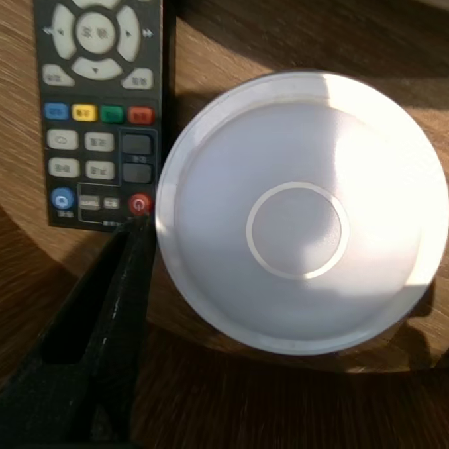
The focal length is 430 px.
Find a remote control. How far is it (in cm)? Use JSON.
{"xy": [98, 7], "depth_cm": 14.5}
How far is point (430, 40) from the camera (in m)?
0.151
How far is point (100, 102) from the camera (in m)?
0.153
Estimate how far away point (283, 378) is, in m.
0.178
